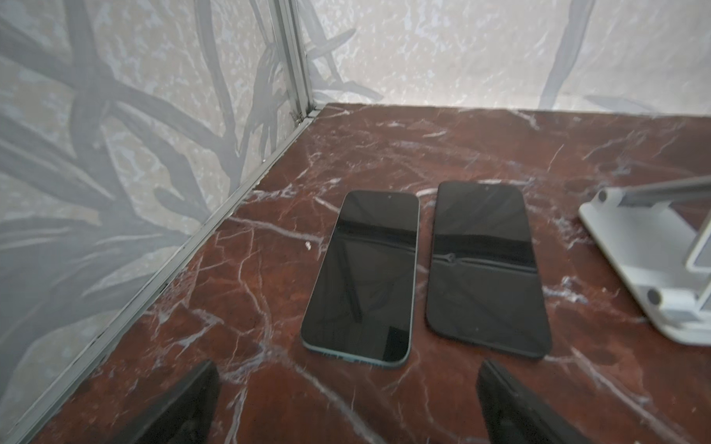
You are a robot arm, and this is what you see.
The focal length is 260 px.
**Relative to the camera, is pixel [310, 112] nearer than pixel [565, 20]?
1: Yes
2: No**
2

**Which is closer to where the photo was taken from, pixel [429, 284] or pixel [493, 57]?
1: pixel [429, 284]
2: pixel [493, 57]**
1

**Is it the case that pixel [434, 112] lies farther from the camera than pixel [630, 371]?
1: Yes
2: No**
1

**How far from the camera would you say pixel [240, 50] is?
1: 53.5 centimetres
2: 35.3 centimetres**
2

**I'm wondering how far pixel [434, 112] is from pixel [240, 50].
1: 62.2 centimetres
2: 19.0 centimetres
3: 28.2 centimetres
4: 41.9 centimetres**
3

